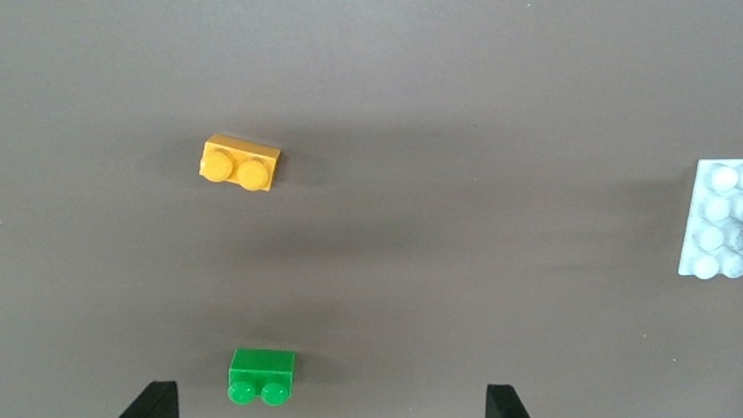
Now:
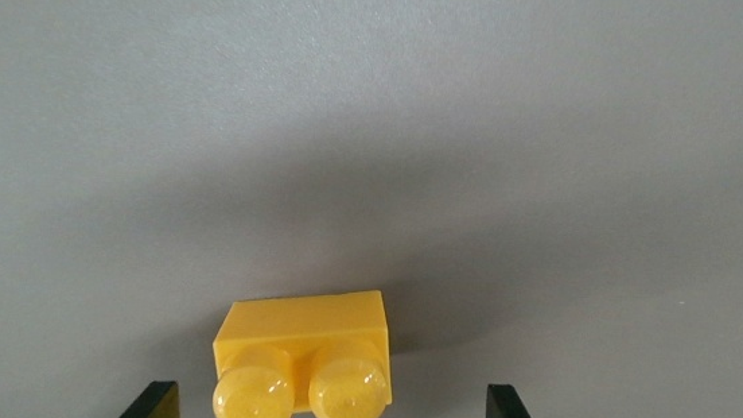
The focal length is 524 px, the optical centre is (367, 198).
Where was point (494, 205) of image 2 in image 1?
[340, 129]
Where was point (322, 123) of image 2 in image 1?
[276, 70]
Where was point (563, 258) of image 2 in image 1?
[363, 162]
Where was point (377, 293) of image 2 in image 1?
[278, 150]
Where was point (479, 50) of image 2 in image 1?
[352, 62]
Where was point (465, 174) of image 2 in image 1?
[331, 112]
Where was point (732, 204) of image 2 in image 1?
[443, 163]
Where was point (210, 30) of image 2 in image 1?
[241, 16]
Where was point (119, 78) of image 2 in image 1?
[196, 23]
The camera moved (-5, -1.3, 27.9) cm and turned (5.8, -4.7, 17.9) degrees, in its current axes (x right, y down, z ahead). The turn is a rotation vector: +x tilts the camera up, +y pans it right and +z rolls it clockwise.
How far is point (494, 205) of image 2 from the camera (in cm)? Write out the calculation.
Match in image 1: (340, 129)
Lens distortion: small
With the camera's turn undone = (340, 129) rotated by (-5.8, 4.7, -17.9) degrees = (371, 187)
Parallax in x = 371 − 494 = -123 px
Pixels from centre = 371 − 367 = 4 px
Depth = (focal length × move right − pixels from centre × move ahead) ÷ parallax = (524 × (-5) − 4 × 27.9) ÷ (-123) = (-2620 − 111.6) ÷ (-123) = -2731.6 ÷ (-123) = 22.2 cm
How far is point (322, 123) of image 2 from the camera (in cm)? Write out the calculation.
Match in image 1: (276, 70)
Lens distortion: small
With the camera's turn undone = (276, 70) rotated by (-5.8, 4.7, -17.9) degrees = (295, 152)
Parallax in y = 152 − 123 = 29 px
Pixels from centre = 152 − 198 = -46 px
Depth = (focal length × move down − pixels from centre × move ahead) ÷ parallax = (524 × (-1.3) − (-46) × 27.9) ÷ 29 = (-681.2 − (-1283.4)) ÷ 29 = 602.2 ÷ 29 = 20.8 cm
